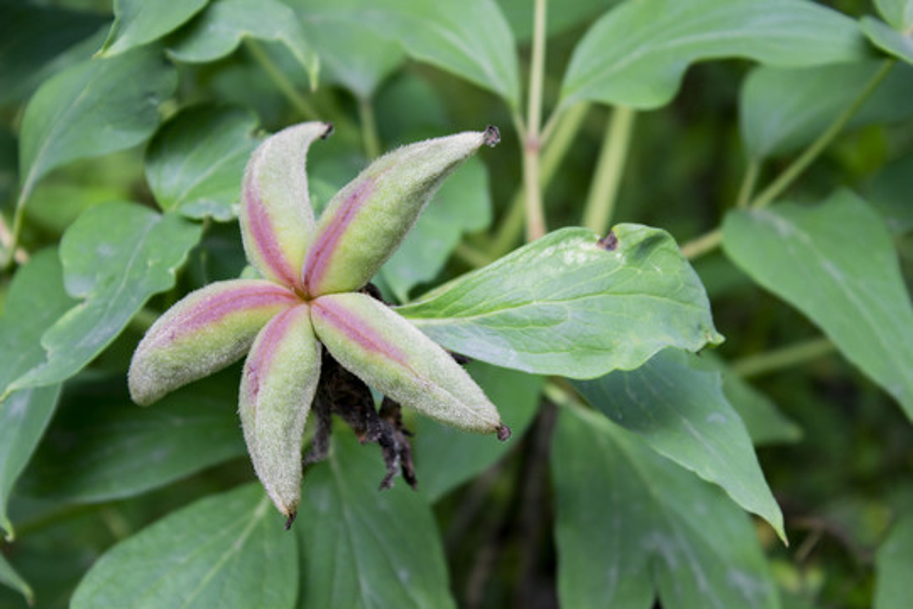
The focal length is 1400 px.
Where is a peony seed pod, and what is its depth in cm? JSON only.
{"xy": [279, 403], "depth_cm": 22.5}
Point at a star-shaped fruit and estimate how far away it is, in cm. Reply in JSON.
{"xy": [315, 305], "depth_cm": 23.4}
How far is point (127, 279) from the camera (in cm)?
27.0
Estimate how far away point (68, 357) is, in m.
0.26
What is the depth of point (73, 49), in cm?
35.4
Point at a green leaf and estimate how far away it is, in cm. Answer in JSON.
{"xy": [574, 303], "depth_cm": 23.6}
